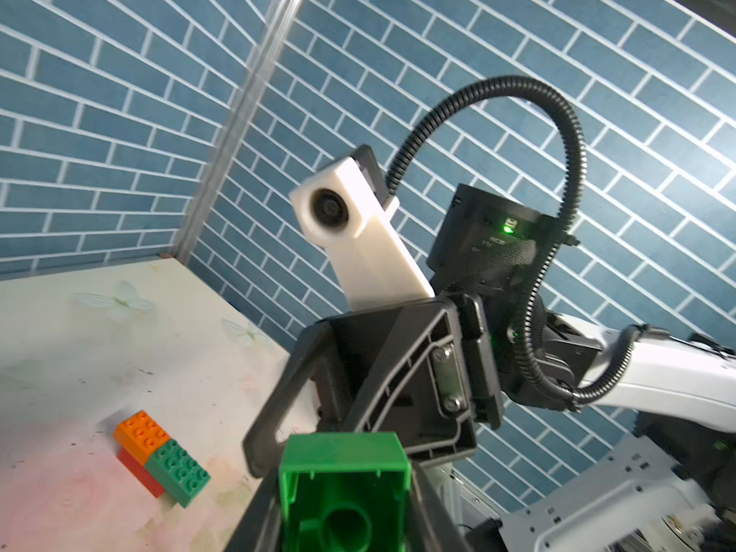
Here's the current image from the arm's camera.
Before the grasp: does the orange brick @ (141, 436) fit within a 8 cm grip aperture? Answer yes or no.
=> yes
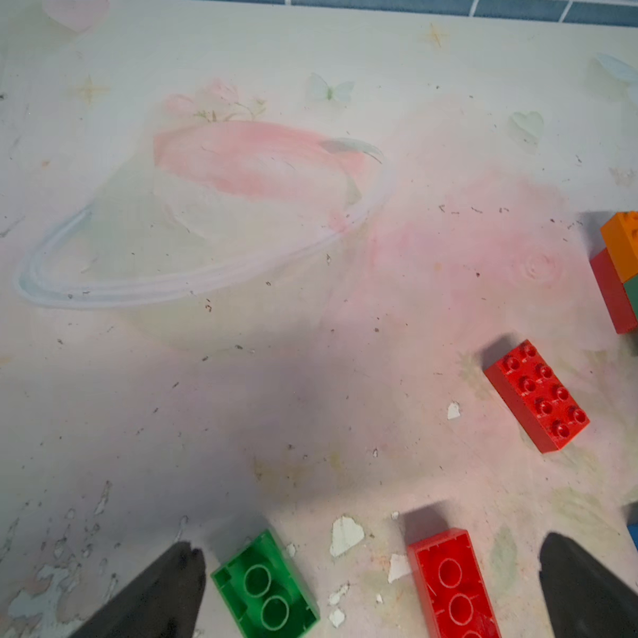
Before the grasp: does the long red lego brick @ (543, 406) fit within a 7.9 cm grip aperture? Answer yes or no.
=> yes
